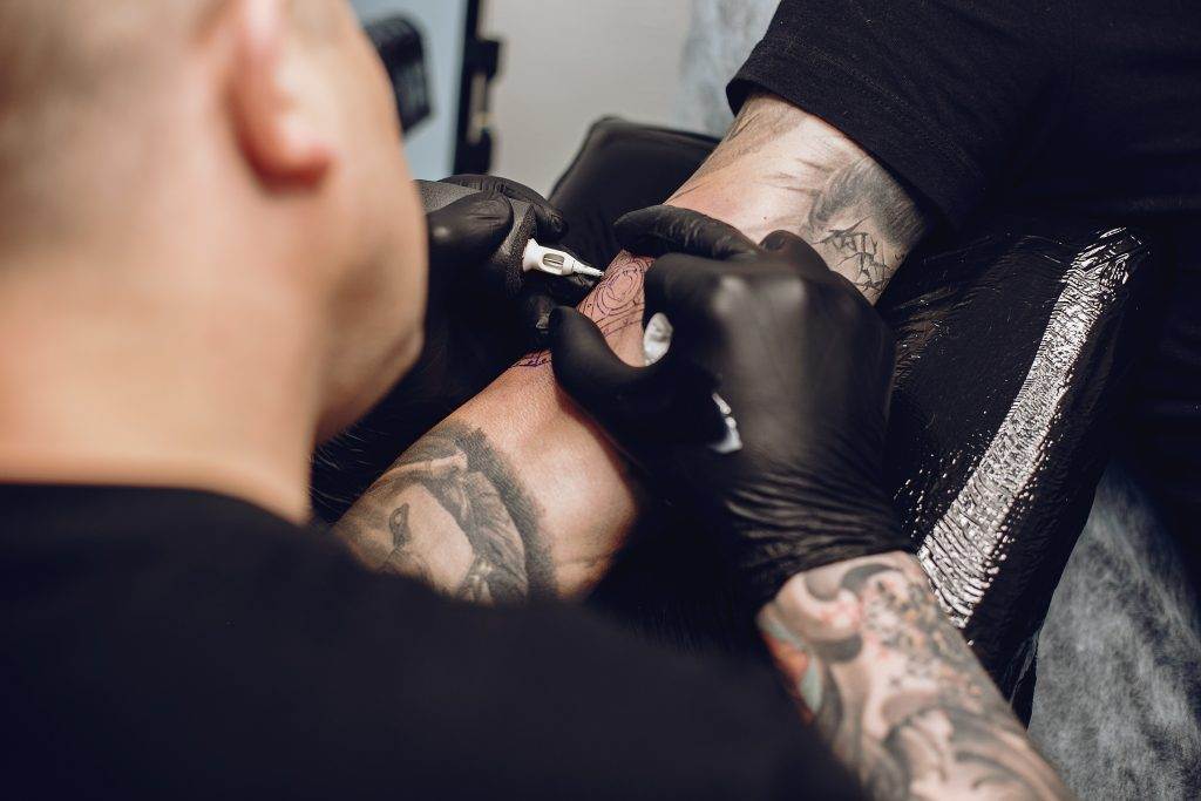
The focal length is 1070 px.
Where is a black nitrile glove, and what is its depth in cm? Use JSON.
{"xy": [764, 384], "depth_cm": 47.2}
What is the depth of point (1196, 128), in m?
0.529
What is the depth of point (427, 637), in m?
0.327
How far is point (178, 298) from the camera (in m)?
0.349
